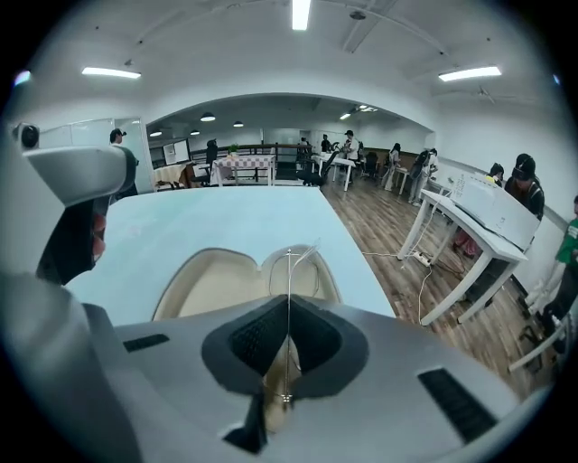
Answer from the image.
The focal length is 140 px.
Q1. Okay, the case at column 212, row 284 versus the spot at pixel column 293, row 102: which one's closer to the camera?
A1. The case at column 212, row 284 is nearer the lens.

